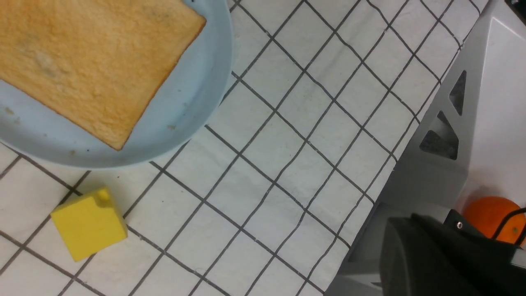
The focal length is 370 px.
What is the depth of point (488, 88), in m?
0.471
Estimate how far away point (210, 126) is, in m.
0.306
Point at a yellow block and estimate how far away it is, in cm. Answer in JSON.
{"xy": [88, 224], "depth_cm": 25.0}
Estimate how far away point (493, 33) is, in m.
0.425
